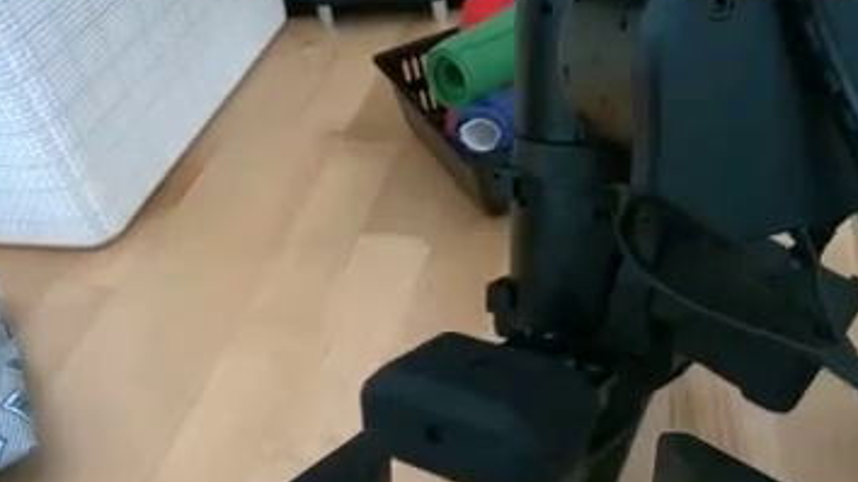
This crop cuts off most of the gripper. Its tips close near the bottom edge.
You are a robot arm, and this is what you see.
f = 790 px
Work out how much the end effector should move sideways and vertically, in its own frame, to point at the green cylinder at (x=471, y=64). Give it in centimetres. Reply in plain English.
The alignment correction needed for the green cylinder at (x=471, y=64) in the tool frame is 0.5 centimetres right and 4.5 centimetres up.
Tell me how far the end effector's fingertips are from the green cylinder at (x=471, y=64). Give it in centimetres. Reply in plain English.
Distance from the claw tips to the green cylinder at (x=471, y=64) is estimated at 39.0 centimetres.
